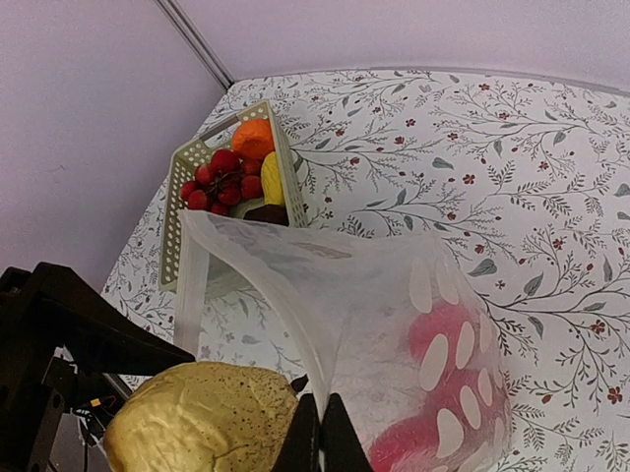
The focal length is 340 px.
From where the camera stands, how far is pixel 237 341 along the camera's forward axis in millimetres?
417

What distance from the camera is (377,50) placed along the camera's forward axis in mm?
566

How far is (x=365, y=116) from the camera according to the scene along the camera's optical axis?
20.95 inches

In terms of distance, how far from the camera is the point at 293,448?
64 millimetres

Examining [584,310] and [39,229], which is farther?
[39,229]

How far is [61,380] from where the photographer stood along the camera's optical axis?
1.231 feet

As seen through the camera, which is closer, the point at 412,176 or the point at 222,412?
the point at 222,412

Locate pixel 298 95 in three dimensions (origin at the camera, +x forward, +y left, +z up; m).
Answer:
(0.638, 0.036, 0.280)

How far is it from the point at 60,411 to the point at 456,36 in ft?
2.168

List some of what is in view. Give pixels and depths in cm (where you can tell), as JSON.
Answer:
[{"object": "whitish zipper strip", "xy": [189, 280]}, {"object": "pale green basket", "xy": [168, 258], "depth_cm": 45.1}]

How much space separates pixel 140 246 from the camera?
0.616 metres

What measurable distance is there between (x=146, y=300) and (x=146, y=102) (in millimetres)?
449

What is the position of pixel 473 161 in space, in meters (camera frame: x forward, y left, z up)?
(0.410, -0.211, 0.097)

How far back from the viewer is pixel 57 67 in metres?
0.466

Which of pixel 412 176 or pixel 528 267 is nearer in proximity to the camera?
pixel 528 267

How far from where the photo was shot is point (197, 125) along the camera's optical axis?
802mm

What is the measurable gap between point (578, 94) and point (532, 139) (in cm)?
14.2

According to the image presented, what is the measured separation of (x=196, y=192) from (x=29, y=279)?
399 millimetres
